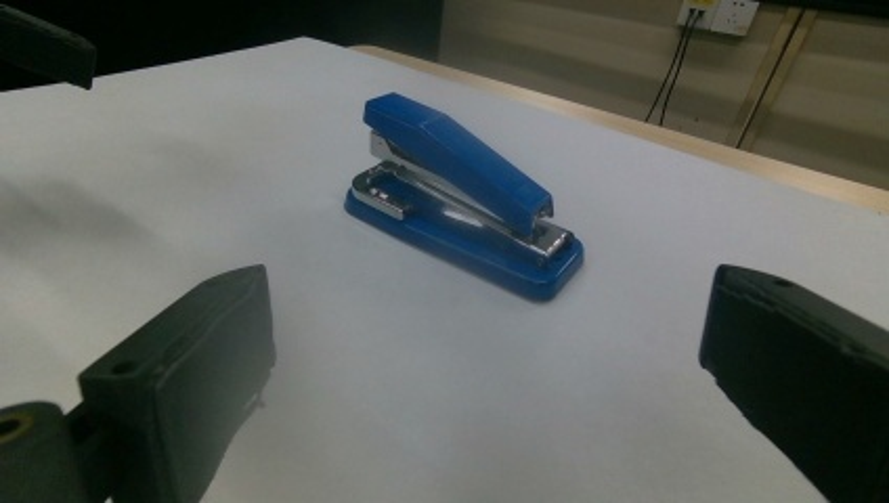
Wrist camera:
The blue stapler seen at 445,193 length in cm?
12.9 centimeters
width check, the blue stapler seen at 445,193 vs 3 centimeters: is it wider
yes
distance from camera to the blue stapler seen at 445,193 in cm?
23.7 centimeters
